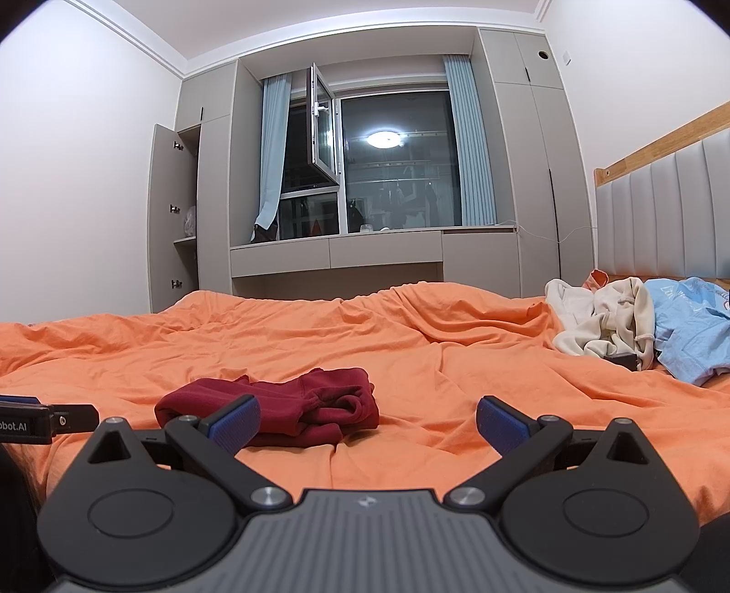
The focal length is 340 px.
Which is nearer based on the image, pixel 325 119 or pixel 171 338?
pixel 171 338

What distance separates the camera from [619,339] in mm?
567

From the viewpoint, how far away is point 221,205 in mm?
2092

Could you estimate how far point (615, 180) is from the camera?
1.124 meters

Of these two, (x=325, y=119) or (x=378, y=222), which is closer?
(x=325, y=119)

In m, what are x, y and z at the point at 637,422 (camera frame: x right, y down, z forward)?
(0.335, 0.130, 0.308)

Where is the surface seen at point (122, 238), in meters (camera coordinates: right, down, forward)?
(-1.586, -0.512, 1.712)

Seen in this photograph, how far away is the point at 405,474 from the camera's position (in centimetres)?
27.5

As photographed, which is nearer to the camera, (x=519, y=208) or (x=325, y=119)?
(x=519, y=208)

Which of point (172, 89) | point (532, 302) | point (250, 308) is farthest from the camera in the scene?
point (172, 89)

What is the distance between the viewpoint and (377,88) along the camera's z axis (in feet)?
8.175

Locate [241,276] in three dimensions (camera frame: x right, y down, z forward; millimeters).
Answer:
(-847, -277, 2134)

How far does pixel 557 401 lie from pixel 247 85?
295.7 centimetres

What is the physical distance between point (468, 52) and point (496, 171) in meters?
1.164

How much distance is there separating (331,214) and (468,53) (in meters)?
1.874

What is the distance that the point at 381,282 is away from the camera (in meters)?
2.133

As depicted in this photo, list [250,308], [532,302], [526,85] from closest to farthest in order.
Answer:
[532,302] → [250,308] → [526,85]

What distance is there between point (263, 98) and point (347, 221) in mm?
1380

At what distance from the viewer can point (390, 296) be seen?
1.145m

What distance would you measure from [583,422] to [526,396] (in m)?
0.107

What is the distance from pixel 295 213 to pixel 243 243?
67.5 cm

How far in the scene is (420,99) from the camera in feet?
8.521

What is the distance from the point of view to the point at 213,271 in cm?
214.8
